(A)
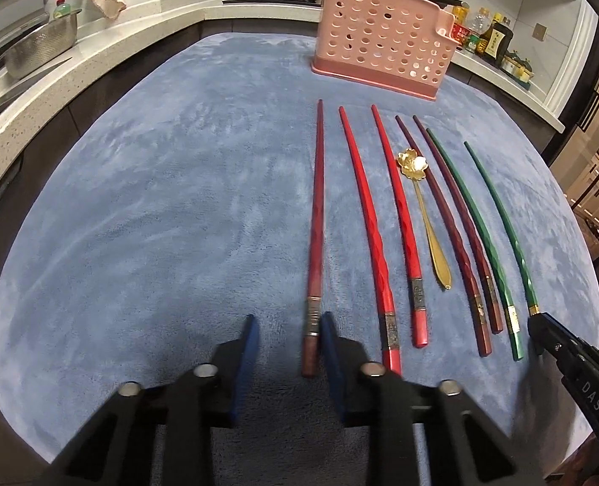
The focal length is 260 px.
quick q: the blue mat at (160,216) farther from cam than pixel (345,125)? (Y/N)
N

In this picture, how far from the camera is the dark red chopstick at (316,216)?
approximately 0.160 m

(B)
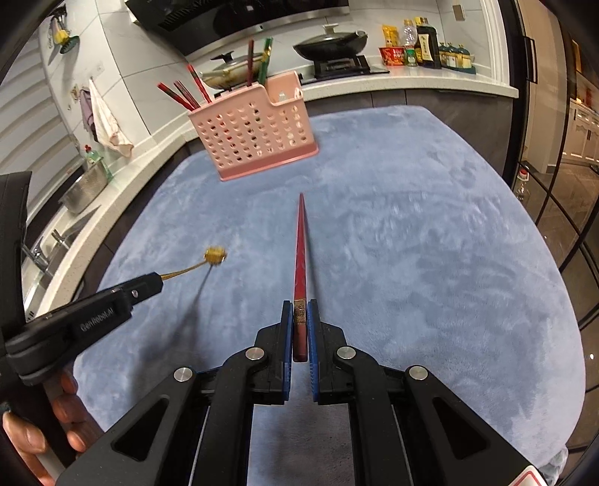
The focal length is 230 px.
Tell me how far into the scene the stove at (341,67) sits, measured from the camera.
approximately 0.725 m

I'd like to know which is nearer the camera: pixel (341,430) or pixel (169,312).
pixel (341,430)

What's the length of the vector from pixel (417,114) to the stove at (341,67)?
approximately 0.565 m

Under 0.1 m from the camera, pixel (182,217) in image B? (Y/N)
N

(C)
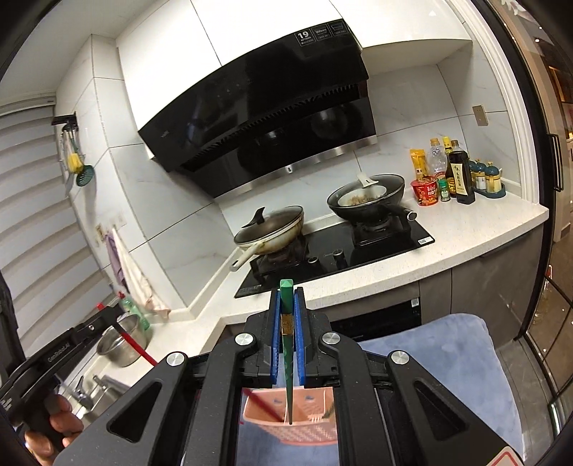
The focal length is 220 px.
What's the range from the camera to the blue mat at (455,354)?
approximately 0.315 m

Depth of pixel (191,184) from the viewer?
approximately 1.033 m

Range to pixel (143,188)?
approximately 0.723 m

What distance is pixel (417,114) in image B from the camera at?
approximately 0.404 m

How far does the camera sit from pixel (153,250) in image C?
approximately 0.710 m

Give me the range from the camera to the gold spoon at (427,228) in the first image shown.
approximately 0.167 m

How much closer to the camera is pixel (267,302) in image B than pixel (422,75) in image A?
0.064 m

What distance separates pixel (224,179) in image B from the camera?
approximately 0.397 m

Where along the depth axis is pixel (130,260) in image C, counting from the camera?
approximately 0.726 m

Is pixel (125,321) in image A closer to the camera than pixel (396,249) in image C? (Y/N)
Y

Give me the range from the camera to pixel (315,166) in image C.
approximately 1.054 m

